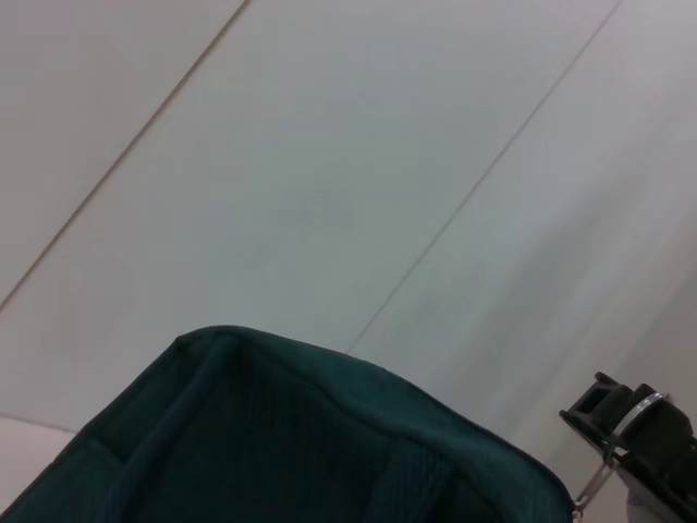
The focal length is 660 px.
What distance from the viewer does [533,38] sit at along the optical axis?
2.031 feet

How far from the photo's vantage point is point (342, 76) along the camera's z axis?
1.613ft

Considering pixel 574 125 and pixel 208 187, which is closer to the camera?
pixel 208 187

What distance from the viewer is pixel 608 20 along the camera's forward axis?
26.90 inches

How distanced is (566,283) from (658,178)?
0.215 meters

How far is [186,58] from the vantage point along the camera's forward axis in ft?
1.323

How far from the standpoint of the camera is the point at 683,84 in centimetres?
89.0

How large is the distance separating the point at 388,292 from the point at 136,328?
0.280 m

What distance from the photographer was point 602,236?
994 millimetres

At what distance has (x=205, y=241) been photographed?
0.489 metres

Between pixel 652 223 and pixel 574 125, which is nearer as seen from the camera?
pixel 574 125

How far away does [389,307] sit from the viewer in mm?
703

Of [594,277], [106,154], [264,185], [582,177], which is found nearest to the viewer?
[106,154]

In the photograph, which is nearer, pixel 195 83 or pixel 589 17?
pixel 195 83

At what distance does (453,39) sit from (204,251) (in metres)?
0.268

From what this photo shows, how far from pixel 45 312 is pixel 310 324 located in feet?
0.843

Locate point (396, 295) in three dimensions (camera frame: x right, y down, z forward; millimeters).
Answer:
(59, 33, 701)

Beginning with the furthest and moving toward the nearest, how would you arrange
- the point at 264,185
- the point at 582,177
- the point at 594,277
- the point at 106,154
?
the point at 594,277 > the point at 582,177 > the point at 264,185 > the point at 106,154

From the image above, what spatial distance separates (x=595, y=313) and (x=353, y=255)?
2.288 feet

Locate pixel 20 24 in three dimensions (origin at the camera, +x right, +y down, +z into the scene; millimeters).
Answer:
(-161, -120, 335)

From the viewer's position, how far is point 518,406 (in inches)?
45.13

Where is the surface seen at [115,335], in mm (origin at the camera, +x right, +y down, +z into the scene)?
(-162, 51, 481)

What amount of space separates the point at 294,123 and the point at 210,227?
0.320 feet
